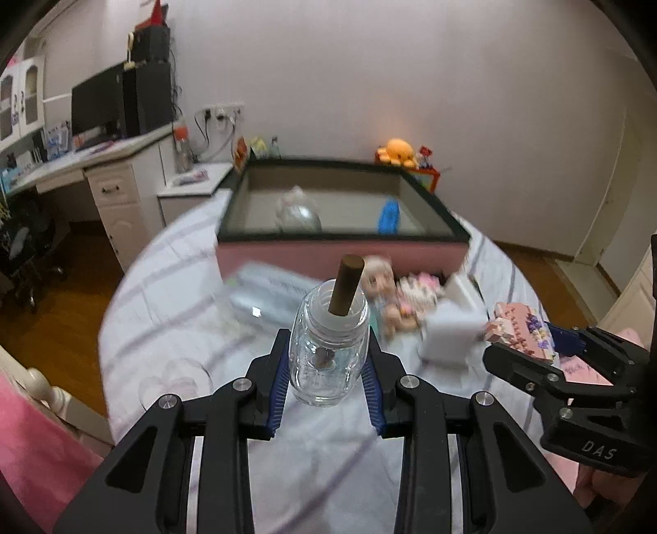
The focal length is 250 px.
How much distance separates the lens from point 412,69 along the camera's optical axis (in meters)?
0.964

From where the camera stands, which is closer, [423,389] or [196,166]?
[423,389]

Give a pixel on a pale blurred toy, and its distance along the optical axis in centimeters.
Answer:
(297, 210), 27.3 centimeters

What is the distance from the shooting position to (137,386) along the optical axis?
0.481 ft

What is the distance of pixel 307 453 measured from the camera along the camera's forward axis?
0.446ft

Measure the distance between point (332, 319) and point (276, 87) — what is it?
4.480ft

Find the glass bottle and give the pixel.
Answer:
(326, 353)

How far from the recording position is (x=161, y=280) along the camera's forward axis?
235 mm

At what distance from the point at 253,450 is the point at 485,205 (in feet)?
6.371

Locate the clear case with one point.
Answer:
[271,295]

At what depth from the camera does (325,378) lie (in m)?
0.103

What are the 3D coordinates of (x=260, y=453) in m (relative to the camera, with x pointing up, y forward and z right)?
(-0.121, 0.132, -0.041)

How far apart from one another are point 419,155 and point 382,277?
1.340 m

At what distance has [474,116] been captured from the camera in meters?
1.111

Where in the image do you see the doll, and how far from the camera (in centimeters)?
(380, 288), 22.7 centimeters

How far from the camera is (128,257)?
1039 millimetres

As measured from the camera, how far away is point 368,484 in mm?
120

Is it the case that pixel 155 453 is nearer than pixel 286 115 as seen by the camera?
Yes

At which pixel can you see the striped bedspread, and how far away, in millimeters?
(165,295), 221 millimeters

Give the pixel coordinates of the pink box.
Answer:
[341,231]

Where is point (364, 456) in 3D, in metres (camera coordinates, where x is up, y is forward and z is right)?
(-0.126, 0.136, 0.029)

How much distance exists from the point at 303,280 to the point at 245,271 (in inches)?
2.10
